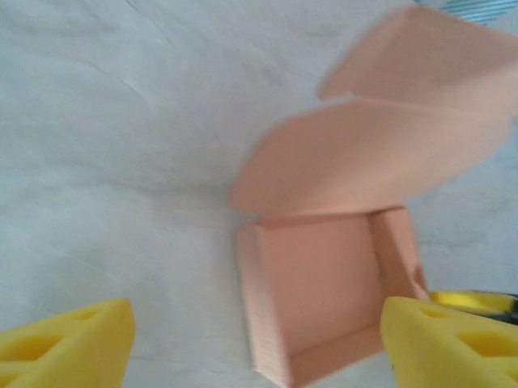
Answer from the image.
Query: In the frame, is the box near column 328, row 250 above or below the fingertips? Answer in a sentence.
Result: In the frame, the box near column 328, row 250 is above the fingertips.
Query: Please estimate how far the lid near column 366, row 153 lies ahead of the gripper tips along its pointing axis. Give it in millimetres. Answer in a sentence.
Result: Along where the gripper points, the separation between its tips and the lid near column 366, row 153 is 100 mm.
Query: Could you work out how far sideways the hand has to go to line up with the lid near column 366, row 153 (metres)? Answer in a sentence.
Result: For the fingers to line up with the lid near column 366, row 153, the hand should shift 0.062 m right.
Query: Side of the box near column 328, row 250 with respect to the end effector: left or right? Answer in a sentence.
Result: The lateral correction needed for the box near column 328, row 250 is to the right.
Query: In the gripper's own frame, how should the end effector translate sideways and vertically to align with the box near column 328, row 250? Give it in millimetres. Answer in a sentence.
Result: The in-plane displacement from the gripper axis to the box near column 328, row 250 amounts to 65 mm right and 94 mm down.
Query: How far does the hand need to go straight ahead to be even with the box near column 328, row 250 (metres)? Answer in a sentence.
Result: The approach depth from the fingertips to the box near column 328, row 250 is about 0.162 m.
